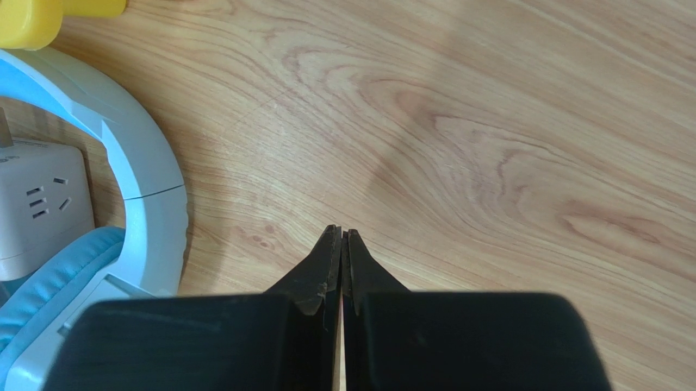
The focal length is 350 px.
(1) How much distance separates the camera from the spot at [23, 265] in cm? Leave out the unit.
Solution: 17.3
(2) Estimate the camera's range to the spot at [517, 168]. Use cm. Leave out the unit.
Solution: 17.1
(3) At what distance from the camera does the spot at [601, 278] appear in cm? Leave out the unit.
Solution: 18.5
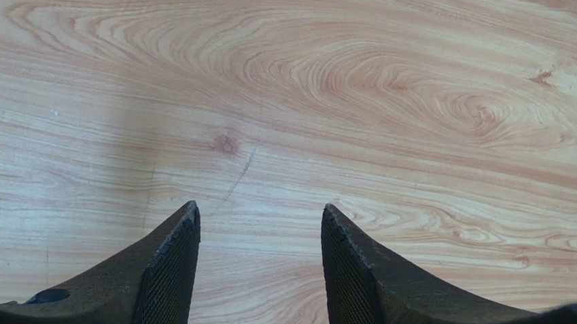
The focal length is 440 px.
(4) How much distance separates the camera from the spot at [358, 299] in cm? Leave out the unit.
Solution: 9.2
(5) Estimate the camera's range to the spot at [380, 111]. Use cm. Leave out the unit.
Solution: 30.4
(6) At what distance from the camera does the spot at [61, 140] appear in cm? Leave out the unit.
Solution: 22.9
